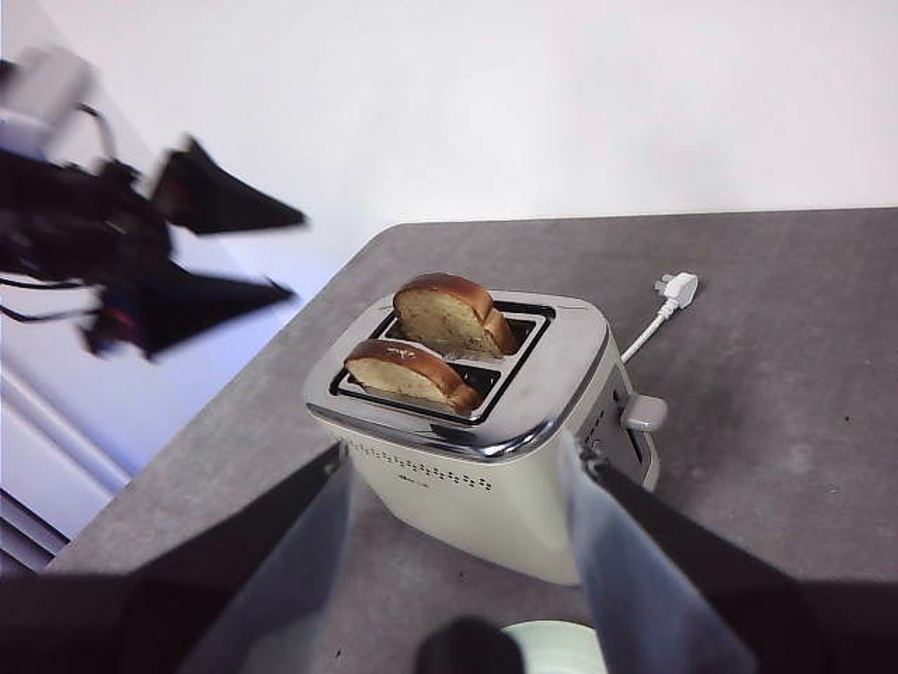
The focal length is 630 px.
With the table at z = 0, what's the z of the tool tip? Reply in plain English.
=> The drop is 0.368 m.
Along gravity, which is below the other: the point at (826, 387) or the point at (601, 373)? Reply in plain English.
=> The point at (826, 387) is lower.
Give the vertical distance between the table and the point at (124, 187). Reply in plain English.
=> It's 0.396 m up.
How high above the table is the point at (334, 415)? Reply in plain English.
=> Its height is 0.174 m.
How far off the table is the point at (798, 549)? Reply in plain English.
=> Its height is 0.000 m.
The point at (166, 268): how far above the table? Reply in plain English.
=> Its height is 0.349 m.
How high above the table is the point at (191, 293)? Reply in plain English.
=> Its height is 0.330 m.
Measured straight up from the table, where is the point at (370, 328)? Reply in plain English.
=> It's 0.179 m up.
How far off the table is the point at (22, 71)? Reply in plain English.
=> It's 0.469 m up.
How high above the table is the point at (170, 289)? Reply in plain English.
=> It's 0.339 m up.
